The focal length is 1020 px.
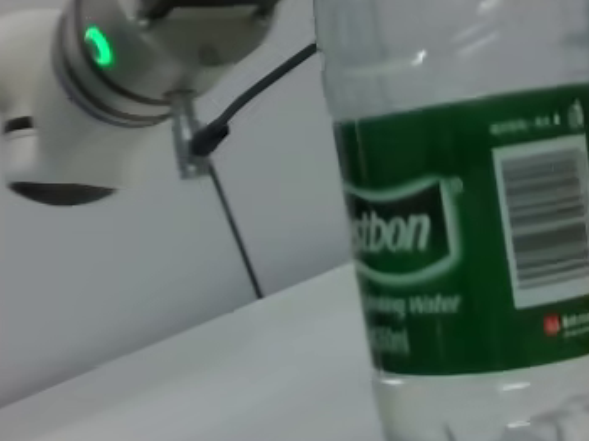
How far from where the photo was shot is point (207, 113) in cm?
80.2

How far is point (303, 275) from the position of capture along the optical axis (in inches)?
33.69

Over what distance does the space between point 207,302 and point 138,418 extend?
0.175 meters

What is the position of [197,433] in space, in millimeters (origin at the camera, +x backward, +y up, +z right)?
(-628, -131, -59)

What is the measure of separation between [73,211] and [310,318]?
202 millimetres

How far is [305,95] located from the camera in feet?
2.659

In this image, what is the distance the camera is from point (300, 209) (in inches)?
32.99

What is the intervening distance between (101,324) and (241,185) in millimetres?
155

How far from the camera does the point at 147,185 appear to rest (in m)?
0.803

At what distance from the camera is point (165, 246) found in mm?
817

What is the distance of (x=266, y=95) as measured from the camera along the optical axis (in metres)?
0.808

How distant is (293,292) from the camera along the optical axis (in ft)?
2.618

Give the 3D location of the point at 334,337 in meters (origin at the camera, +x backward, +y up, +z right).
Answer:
(-0.691, -0.080, 0.027)

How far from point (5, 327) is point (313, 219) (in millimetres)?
254

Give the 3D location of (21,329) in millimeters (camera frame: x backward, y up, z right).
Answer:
(-795, -83, -208)

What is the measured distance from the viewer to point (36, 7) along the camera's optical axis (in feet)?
2.459

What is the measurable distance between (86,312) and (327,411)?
28.1 cm
